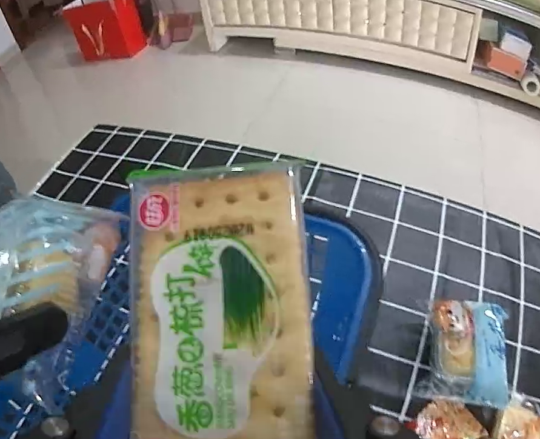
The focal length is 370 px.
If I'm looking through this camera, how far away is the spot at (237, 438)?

around 9.0 centimetres

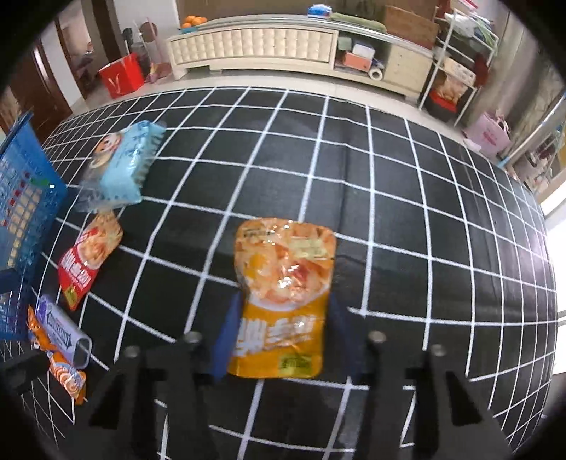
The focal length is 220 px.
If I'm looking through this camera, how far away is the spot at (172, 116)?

around 21.1 centimetres

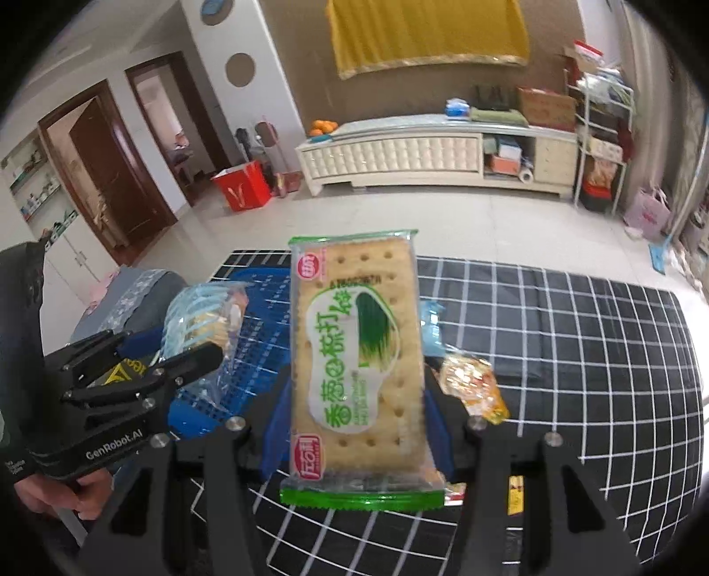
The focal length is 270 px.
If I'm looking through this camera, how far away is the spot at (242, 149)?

around 190.3 centimetres

